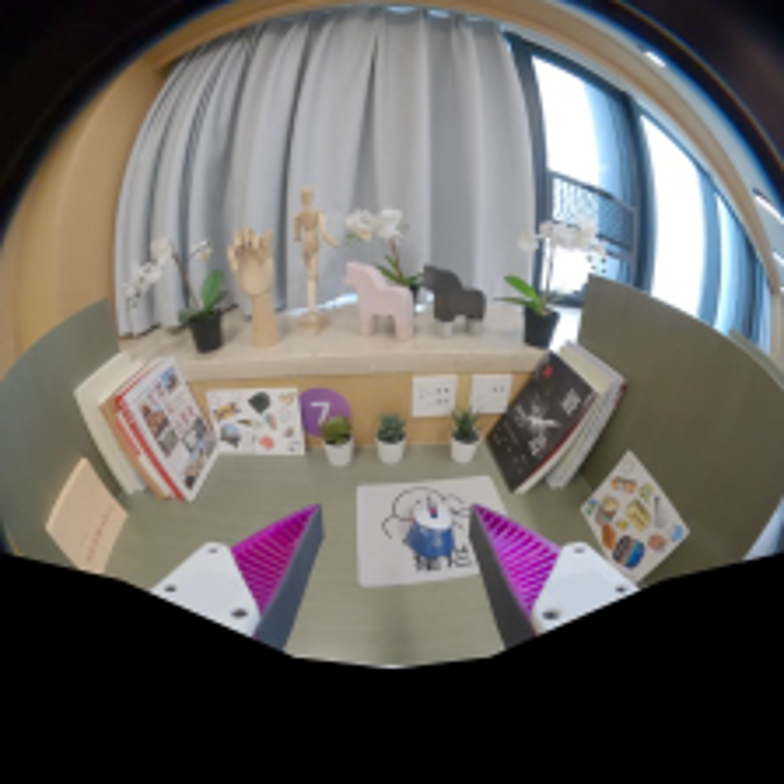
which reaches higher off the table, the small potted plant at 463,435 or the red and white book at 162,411 It's the red and white book.
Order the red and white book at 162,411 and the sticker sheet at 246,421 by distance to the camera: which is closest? The red and white book is in front.
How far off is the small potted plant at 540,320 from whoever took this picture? 0.572 m.
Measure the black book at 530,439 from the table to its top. It's 0.204 m tall.
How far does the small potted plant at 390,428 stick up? It stands 0.094 m high.
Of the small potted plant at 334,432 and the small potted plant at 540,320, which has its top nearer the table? The small potted plant at 334,432 is less tall.
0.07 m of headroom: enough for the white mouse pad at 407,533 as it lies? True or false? true
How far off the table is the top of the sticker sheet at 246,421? It reaches 0.134 m.
